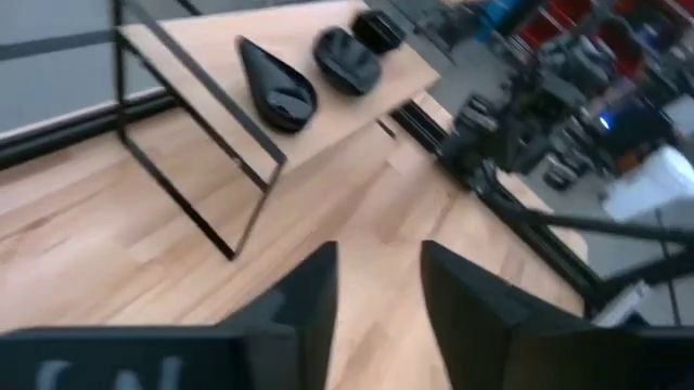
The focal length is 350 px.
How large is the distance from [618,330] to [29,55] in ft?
5.971

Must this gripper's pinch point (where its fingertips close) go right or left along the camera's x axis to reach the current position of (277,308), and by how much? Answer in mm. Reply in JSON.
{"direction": "left", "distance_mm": 24}

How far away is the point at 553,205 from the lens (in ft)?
8.859

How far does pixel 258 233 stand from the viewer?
0.430m

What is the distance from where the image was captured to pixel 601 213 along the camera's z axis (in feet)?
9.947

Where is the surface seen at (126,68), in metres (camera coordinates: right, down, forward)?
(-0.219, -0.127, 0.341)

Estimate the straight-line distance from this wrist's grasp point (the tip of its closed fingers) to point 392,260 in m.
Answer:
0.407

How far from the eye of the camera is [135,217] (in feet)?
1.216

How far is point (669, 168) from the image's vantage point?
2.732m

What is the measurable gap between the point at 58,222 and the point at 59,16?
1632mm

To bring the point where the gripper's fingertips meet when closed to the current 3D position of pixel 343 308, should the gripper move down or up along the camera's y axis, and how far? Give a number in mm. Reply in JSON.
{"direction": "down", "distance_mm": 115}

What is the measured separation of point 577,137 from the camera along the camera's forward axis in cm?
366.5

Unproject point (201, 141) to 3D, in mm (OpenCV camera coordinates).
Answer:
(-196, -75, 461)

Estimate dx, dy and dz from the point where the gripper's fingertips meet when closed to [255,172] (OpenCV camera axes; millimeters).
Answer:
(-89, -41, 183)

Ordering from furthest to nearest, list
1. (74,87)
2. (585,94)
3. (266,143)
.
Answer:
(74,87) → (585,94) → (266,143)

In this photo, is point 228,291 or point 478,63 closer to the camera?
point 228,291

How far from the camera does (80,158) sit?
0.376 meters

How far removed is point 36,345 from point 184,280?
14.20 inches

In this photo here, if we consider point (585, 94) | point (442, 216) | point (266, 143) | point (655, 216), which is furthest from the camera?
point (655, 216)

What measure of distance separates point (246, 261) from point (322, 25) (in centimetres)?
32.7

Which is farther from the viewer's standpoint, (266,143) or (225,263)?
(225,263)

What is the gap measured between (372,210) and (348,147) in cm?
12.4

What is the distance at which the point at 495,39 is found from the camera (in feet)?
13.098

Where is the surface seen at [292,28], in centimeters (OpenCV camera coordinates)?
(-7.2, -21.2, 43.5)

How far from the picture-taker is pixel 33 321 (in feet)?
0.944

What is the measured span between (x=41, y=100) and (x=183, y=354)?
5.353ft

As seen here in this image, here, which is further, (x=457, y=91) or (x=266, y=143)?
(x=457, y=91)
